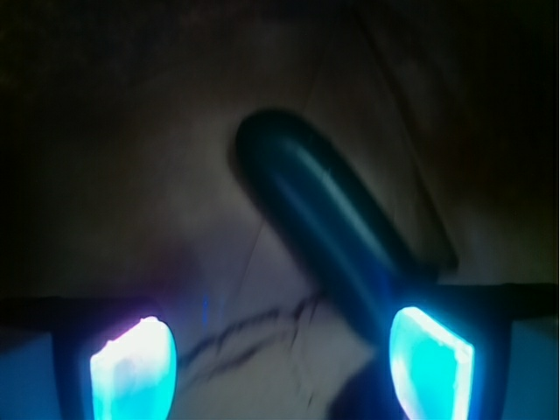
Give me the depth of the point at (x=348, y=242). Report lengths in cm. No need to be exact. Return JSON.
Answer: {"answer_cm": 10}
